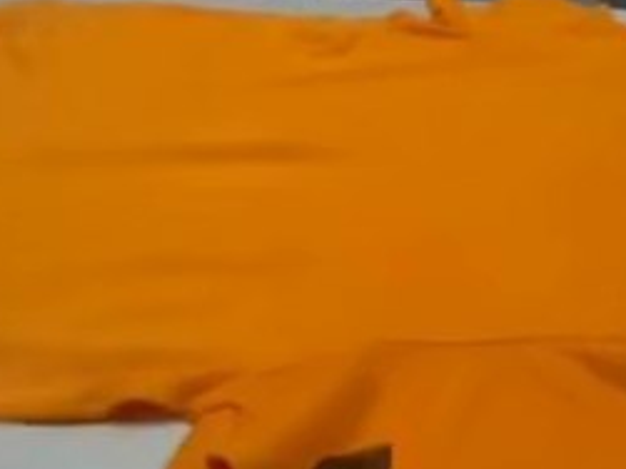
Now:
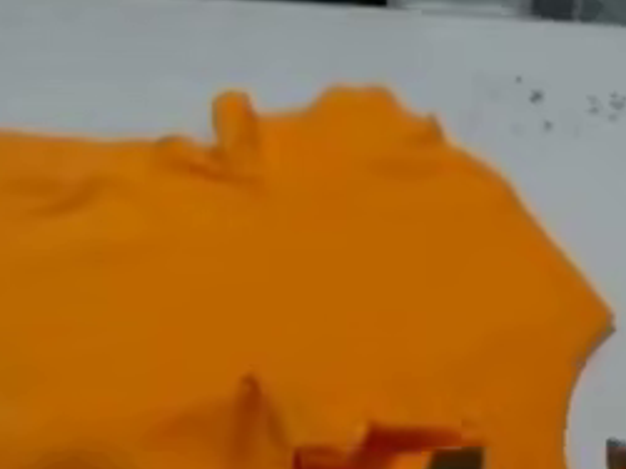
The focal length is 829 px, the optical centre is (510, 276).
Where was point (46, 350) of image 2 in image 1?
[146, 323]
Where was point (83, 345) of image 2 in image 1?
[188, 318]
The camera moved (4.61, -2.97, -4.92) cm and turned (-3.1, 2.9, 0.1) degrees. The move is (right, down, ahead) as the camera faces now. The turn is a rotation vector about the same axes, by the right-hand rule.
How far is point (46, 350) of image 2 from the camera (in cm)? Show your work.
Same point in image 1: (146, 323)
Lens distortion: small
With the camera's turn undone = (146, 323) rotated by (3.1, -2.9, -0.1) degrees = (95, 279)
Shift in y = 279 - 350 = -71 px
Pixels from centre = 279 - 276 = 3 px
Depth = (focal length · move down - pixels from centre · move ahead) / shift = (829 · (-2.97) - 3 · (-4.92)) / (-71) = (-2462.13 - (-14.76)) / (-71) = -2447.37 / (-71) = 34.5 cm
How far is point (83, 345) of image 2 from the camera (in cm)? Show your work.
Same point in image 1: (188, 318)
Lens distortion: small
With the camera's turn undone = (188, 318) rotated by (3.1, -2.9, -0.1) degrees = (139, 274)
Shift in y = 274 - 345 = -71 px
Pixels from centre = 274 - 276 = -2 px
Depth = (focal length · move down - pixels from centre · move ahead) / shift = (829 · (-2.97) - (-2) · (-4.92)) / (-71) = (-2462.13 - 9.84) / (-71) = -2471.97 / (-71) = 34.8 cm
